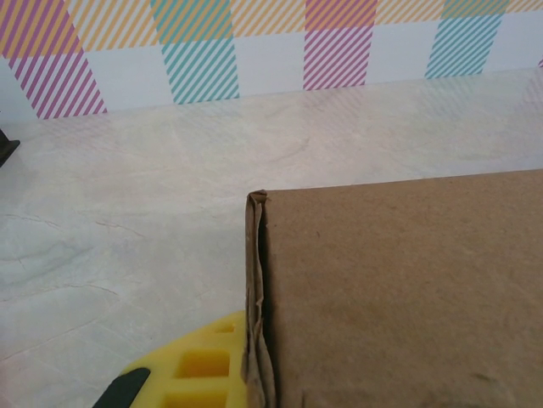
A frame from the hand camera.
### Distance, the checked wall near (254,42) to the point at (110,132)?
approximately 206 mm

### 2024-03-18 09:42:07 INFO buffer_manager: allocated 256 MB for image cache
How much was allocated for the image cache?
256 MB

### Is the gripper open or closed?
Can't tell from this view

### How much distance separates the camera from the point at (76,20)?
approximately 362 mm

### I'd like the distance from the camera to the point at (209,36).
approximately 393 mm

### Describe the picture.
A brown cardboard box fills the lower right, with a yellow and black part beside it, over a pale surface with a colourful striped check pattern at the top.

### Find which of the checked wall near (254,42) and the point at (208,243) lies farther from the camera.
the checked wall near (254,42)

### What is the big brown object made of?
It seems to be made of cardboard.

